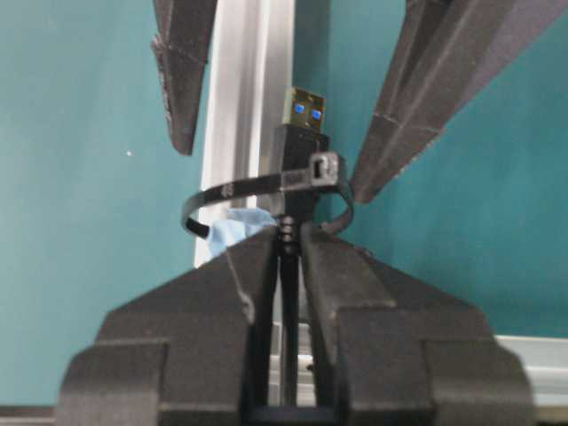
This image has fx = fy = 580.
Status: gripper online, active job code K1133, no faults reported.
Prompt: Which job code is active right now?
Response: The active job code is K1133.

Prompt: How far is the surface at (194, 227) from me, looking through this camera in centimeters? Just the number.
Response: 16.9

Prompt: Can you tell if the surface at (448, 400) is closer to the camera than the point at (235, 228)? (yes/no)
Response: yes

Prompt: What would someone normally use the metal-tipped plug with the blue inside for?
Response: It is normally plugged into a USB port to carry data or power.

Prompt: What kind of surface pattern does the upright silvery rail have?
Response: It has straight grooves or ridges running along its length.

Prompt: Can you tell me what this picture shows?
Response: Dark gripper fingers reach around a black USB plug and a dark loop, with a crumpled light blue piece and silvery rails over a teal surface.

